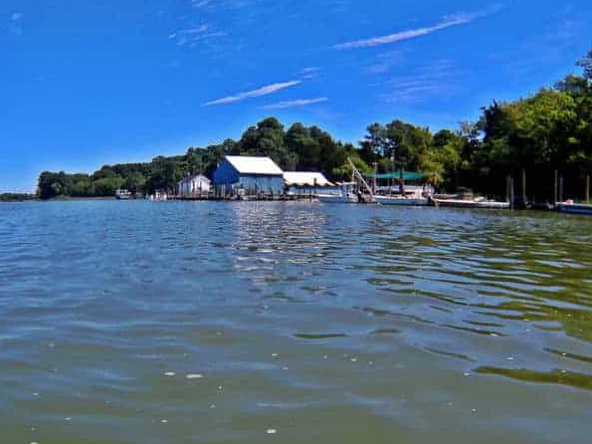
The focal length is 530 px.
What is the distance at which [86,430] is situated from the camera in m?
3.97

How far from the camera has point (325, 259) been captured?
1391 centimetres

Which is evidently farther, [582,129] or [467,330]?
[582,129]

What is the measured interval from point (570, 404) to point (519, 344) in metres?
1.71

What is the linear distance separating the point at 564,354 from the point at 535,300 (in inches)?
122

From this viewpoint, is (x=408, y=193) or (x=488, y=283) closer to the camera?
(x=488, y=283)

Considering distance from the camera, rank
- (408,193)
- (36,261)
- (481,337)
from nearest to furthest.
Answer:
(481,337) < (36,261) < (408,193)

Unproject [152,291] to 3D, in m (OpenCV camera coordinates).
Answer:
(-2.60, 1.26, 9.30)

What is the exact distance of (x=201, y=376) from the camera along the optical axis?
16.9ft

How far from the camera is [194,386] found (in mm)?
4899

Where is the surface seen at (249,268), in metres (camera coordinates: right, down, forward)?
(-1.11, 1.09, 12.22)

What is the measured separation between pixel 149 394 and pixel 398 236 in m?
17.6

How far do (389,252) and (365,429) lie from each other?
1174 cm

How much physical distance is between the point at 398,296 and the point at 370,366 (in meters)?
3.68

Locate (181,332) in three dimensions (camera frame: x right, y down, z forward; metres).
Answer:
(-1.49, 1.43, 6.67)

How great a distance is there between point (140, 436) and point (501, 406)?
10.0ft

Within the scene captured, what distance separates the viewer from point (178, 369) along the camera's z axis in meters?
5.31

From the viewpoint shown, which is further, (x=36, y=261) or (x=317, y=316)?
(x=36, y=261)

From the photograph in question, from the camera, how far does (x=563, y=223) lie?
29.4 metres

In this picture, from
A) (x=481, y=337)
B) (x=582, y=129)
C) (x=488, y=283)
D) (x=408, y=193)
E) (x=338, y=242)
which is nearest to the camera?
(x=481, y=337)

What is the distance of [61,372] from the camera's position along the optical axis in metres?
5.16

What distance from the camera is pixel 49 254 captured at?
15.3m

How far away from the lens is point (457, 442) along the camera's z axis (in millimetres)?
4067
